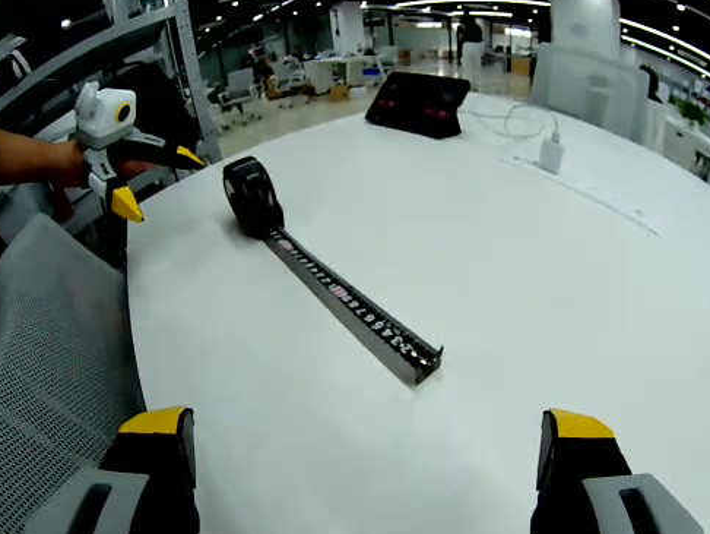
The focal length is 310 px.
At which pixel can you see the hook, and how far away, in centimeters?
[422, 362], 19.2 centimeters

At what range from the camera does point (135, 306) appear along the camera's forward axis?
0.29 metres

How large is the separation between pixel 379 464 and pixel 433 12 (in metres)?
6.61

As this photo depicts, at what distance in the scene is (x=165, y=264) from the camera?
35.0 cm

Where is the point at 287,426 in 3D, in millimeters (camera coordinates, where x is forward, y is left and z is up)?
(176, 44, -101)

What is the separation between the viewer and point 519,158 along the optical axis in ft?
1.44

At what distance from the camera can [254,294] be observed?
0.916 feet

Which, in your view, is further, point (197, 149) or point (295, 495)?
point (197, 149)

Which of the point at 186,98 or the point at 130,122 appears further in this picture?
the point at 186,98

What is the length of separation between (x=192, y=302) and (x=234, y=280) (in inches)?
2.03

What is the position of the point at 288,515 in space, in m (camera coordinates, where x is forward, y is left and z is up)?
(0.131, 0.039, -0.141)

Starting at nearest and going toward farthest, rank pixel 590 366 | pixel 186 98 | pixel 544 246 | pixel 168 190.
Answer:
pixel 590 366, pixel 544 246, pixel 168 190, pixel 186 98

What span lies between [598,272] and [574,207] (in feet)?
0.42

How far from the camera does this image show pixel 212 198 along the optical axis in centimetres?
47.8

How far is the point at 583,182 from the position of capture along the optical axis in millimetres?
362

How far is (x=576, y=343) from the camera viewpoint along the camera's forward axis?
0.604 feet

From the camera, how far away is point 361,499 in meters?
0.14

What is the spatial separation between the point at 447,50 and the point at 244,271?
614.0cm
